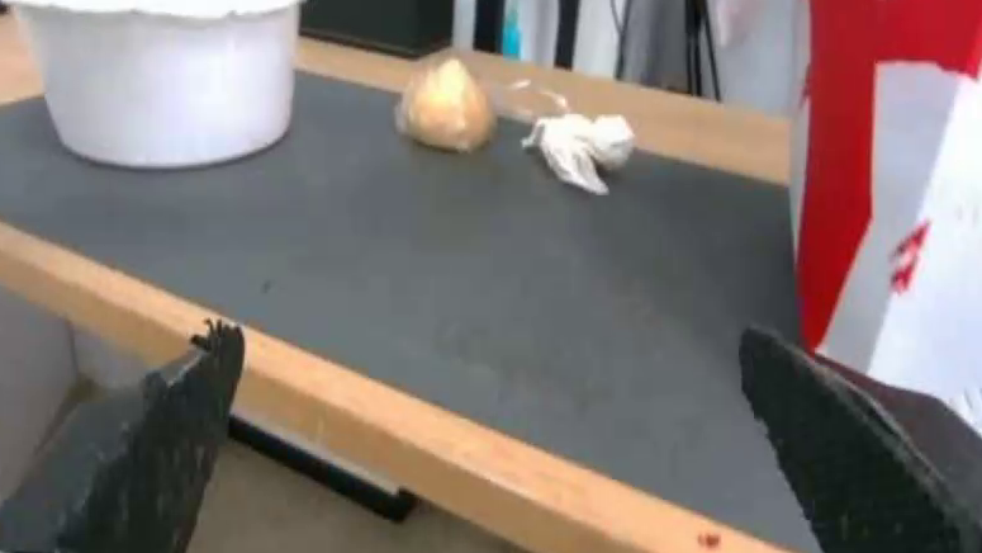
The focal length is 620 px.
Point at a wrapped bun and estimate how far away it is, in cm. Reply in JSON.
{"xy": [446, 105], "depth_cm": 53.7}
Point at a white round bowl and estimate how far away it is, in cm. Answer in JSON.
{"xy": [159, 56], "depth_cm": 42.7}
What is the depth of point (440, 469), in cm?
27.9
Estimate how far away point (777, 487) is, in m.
0.275
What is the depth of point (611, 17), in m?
1.797
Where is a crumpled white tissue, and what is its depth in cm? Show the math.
Location: (583, 143)
Edge pixels: (543, 118), (618, 165)
Size in pixels = √((618 - 543)² + (165 - 118)²) = 89 px
True size ≈ 7.2 cm
Distance from the camera = focal length × true size / size in pixels = 620 × 7.2 / 89 = 50.2 cm
